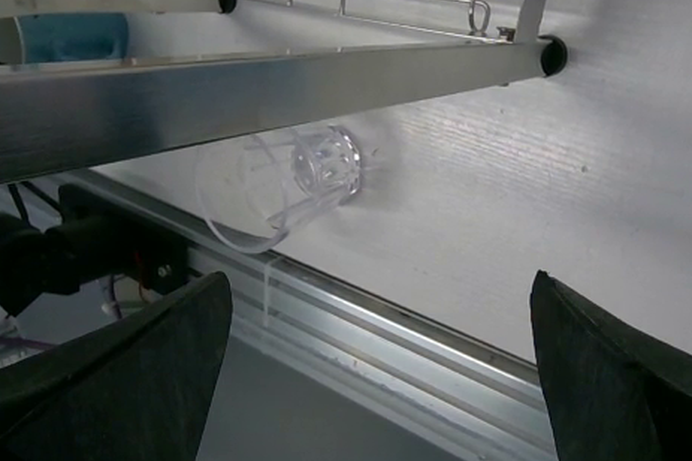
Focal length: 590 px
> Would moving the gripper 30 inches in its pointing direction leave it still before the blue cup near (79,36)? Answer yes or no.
No
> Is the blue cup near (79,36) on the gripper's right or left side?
Left
